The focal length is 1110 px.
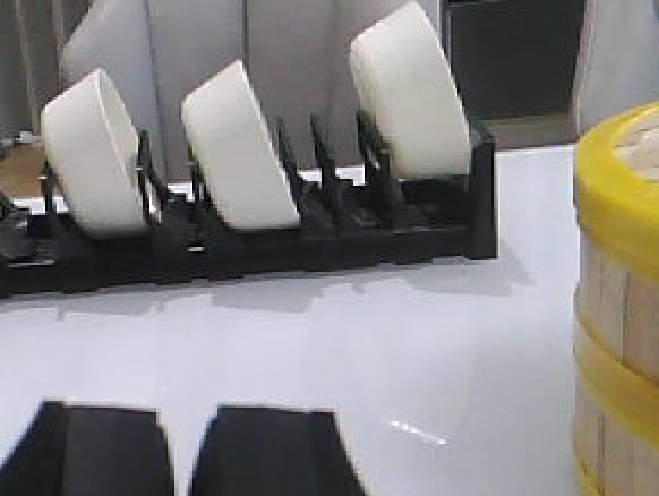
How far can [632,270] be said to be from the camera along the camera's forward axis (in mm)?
394

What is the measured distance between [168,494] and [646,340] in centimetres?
32.4

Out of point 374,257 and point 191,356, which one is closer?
point 191,356

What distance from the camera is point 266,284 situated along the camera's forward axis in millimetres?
701

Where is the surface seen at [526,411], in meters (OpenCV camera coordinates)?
(0.091, 0.077, 0.541)

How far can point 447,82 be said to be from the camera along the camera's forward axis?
2.319 feet

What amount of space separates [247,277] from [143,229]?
2.95 inches

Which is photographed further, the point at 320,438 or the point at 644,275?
the point at 644,275

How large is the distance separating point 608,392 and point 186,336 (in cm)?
27.8

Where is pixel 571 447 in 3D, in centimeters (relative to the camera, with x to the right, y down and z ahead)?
(10.5, 8.7, 50.9)

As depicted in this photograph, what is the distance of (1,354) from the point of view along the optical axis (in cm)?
62.3

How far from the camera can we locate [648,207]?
1.255 feet

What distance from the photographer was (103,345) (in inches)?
24.70

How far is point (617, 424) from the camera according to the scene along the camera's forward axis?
421 millimetres

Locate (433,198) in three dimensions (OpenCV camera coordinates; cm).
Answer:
(6.7, -3.2, 73.6)

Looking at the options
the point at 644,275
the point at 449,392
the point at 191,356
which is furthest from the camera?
the point at 191,356

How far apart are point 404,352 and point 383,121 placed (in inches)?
7.02

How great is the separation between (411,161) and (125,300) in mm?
203

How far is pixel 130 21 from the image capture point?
1.49m

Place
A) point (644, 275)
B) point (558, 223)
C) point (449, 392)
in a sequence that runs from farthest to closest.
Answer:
point (558, 223)
point (449, 392)
point (644, 275)

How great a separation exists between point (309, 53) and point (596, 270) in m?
1.12

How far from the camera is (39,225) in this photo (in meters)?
0.77
